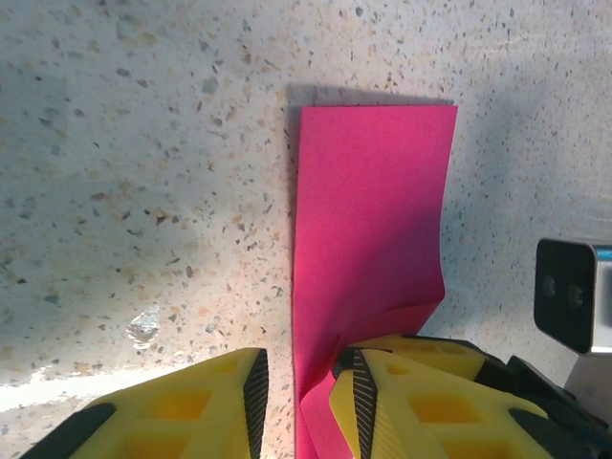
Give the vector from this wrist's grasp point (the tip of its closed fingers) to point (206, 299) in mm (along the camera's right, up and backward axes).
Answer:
(-33, 12, -26)

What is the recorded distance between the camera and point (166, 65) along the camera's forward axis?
3.74 inches

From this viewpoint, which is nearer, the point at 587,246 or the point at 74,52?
the point at 74,52

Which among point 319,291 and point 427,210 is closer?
point 319,291

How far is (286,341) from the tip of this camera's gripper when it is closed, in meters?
0.054

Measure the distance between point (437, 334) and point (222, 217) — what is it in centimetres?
16.4

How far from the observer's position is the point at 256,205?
0.122 meters

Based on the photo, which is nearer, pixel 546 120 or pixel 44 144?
pixel 44 144

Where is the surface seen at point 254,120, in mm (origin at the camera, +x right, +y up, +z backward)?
(-16, 33, -114)

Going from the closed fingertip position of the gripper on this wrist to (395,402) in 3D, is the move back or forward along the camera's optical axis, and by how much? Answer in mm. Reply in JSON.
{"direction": "back", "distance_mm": 29}

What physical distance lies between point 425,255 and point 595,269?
0.072 m

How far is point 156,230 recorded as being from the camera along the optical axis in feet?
0.340

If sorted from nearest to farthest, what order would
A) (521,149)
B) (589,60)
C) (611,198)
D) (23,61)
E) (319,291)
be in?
(23,61), (319,291), (521,149), (589,60), (611,198)

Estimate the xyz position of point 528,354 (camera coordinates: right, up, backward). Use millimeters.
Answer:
(209, -118, -347)

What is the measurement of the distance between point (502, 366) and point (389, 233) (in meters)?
0.075

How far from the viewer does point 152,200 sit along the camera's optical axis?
101 mm

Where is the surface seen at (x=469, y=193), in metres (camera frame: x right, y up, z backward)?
(0.090, 0.020, -0.205)

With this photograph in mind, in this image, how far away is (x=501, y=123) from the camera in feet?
0.685

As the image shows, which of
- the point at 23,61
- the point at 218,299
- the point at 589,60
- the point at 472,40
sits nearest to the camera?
the point at 23,61

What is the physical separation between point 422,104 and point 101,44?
124mm

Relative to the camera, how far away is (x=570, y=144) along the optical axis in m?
0.283

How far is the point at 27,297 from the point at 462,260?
0.206 meters

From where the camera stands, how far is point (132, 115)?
0.305ft

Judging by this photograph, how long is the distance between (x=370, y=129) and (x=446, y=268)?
10.4cm

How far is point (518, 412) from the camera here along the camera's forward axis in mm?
61

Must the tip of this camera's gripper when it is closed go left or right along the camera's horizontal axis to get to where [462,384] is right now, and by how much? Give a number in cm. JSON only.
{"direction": "right", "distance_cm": 2.8}

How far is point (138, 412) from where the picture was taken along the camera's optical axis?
6.1cm
